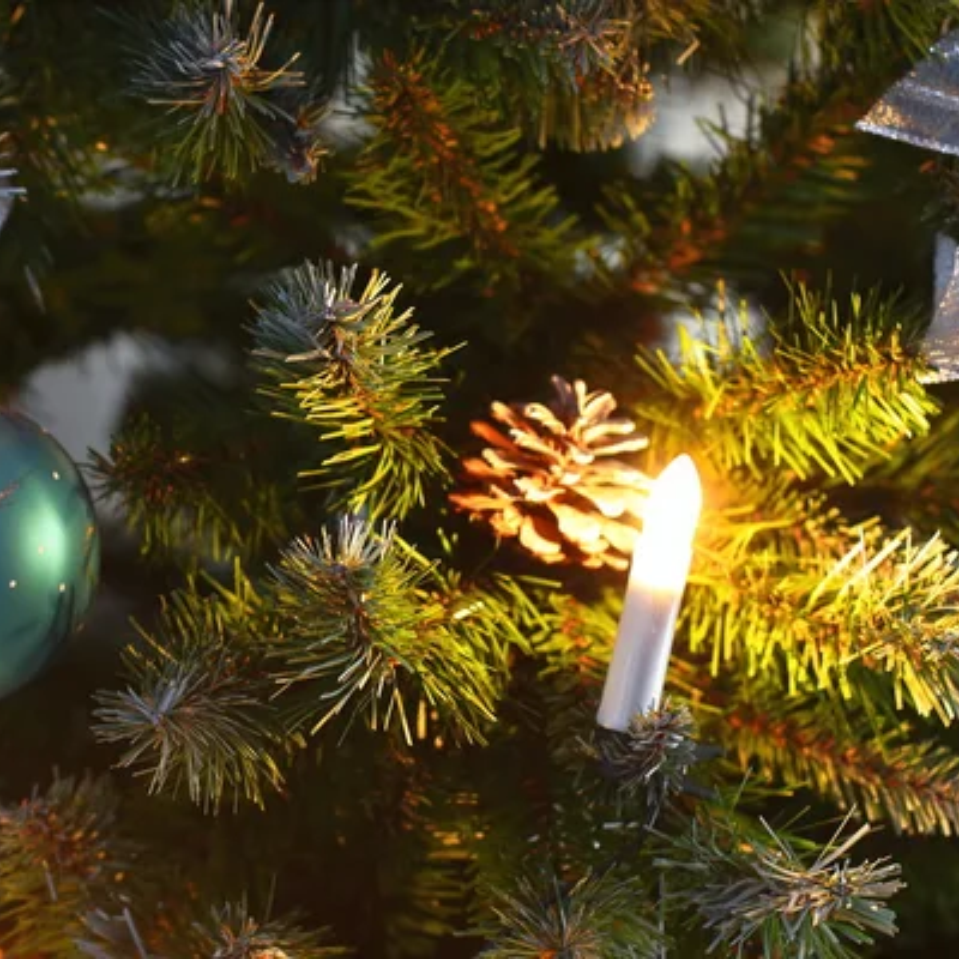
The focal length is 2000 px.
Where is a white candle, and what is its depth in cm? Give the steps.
Pixel: (653, 595)
Endpoints: (619, 730), (686, 456)
Size in the image = sqrt((686 - 619)^2 + (730 - 456)^2) = 282 px
Actual size ≈ 6.3 cm
Depth = focal length * actual size / size in the image = 2000 * 6.3 / 282 = 44.7 cm
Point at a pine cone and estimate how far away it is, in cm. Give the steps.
Pixel: (559, 478)
Endpoints: (478, 420), (636, 533)
Size in the image = sqrt((636 - 478)^2 + (533 - 420)^2) = 194 px
Actual size ≈ 4.6 cm
Depth = focal length * actual size / size in the image = 2000 * 4.6 / 194 = 47.4 cm
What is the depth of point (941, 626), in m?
0.44
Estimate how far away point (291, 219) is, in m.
0.56
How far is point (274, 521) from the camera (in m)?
0.51
